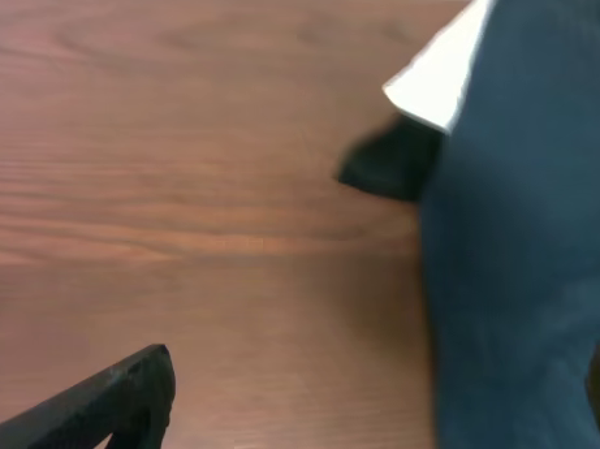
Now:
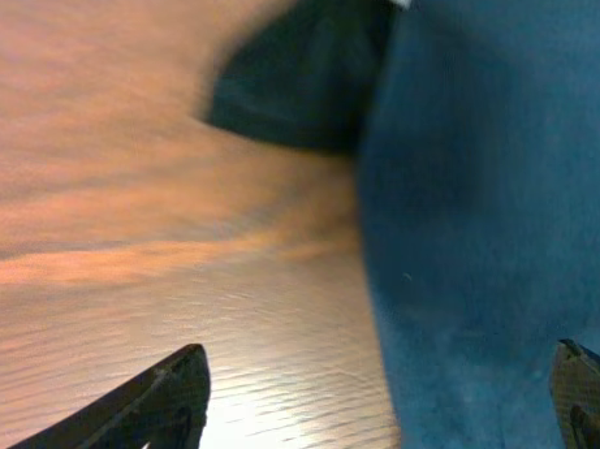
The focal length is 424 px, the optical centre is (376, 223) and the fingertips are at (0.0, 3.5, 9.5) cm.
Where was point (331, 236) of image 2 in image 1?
[400, 246]
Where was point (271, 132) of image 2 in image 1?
[370, 187]
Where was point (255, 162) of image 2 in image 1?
[360, 201]
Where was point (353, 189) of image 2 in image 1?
[416, 222]
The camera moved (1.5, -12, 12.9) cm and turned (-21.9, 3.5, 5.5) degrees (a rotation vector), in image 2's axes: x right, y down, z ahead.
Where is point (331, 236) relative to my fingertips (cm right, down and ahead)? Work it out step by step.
In image 1: (400, 246)
Lens distortion: small
Without the rotation = (400, 246) rotated by (21.9, -3.5, -5.5) degrees = (368, 78)
Shift in y = 78 - 236 = -158 px
Pixels from centre = 78 - 223 = -145 px
Depth = (focal length × move down - pixels from centre × move ahead) / shift = (424 × (-12) - (-145) × 12.9) / (-158) = (-5088 - (-1870.5)) / (-158) = -3217.5 / (-158) = 20.4 cm
Right of the camera = (x - centre x) × depth / focal length = (331 - 376) × 20.4 / 424 = -2.2 cm
Down from the camera = (y - centre y) × depth / focal length = (236 - 223) × 20.4 / 424 = 0.6 cm
Offset = (right, down, depth) - fingertips = (-2.2, 0.6, 20.4) - (0.0, 3.5, 9.5) = (-2.2, -2.9, 10.9) cm
Between the fingers? no
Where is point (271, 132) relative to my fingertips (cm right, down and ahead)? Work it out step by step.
In image 1: (370, 187)
Lens distortion: small
Without the rotation = (370, 187) rotated by (21.9, -3.5, -5.5) degrees = (329, 11)
Shift in y = 11 - 132 = -121 px
Pixels from centre = 11 - 223 = -212 px
Depth = (focal length × move down - pixels from centre × move ahead) / shift = (424 × (-12) - (-212) × 12.9) / (-121) = (-5088 - (-2734.8)) / (-121) = -2353.2 / (-121) = 19.4 cm
Right of the camera = (x - centre x) × depth / focal length = (271 - 376) × 19.4 / 424 = -4.8 cm
Down from the camera = (y - centre y) × depth / focal length = (132 - 223) × 19.4 / 424 = -4.2 cm
Offset = (right, down, depth) - fingertips = (-4.8, -4.2, 19.4) - (0.0, 3.5, 9.5) = (-4.8, -7.7, 9.9) cm
Between the fingers? no
